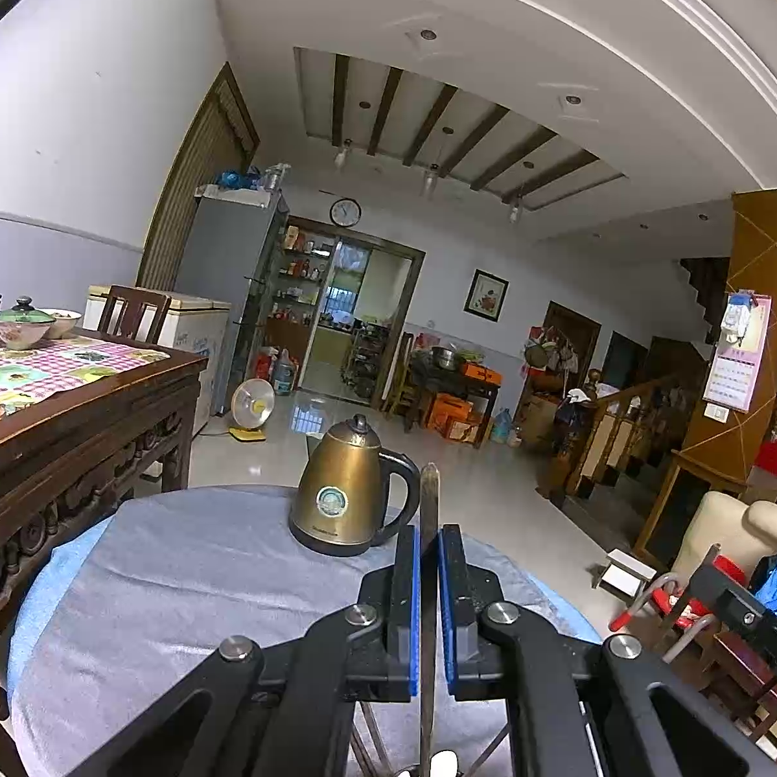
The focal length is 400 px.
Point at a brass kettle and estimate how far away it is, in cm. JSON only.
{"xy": [337, 510], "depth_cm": 63.1}
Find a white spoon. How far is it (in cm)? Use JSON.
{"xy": [446, 762], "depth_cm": 20.8}
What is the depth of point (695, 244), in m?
3.166
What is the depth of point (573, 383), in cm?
549.0
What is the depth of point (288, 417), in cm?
346.9
